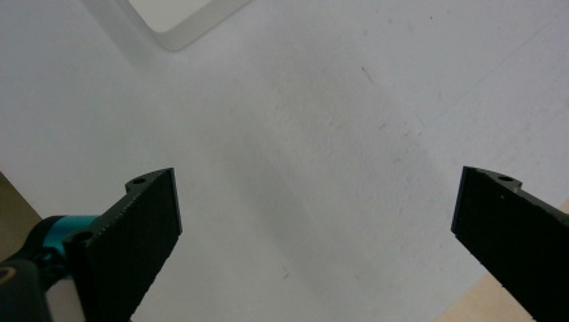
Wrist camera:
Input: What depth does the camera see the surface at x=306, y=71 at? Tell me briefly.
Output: 21.0 cm from the camera.
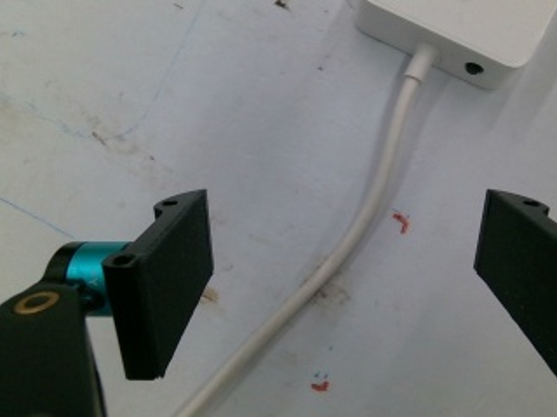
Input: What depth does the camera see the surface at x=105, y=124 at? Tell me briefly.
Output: 22.1 cm from the camera.
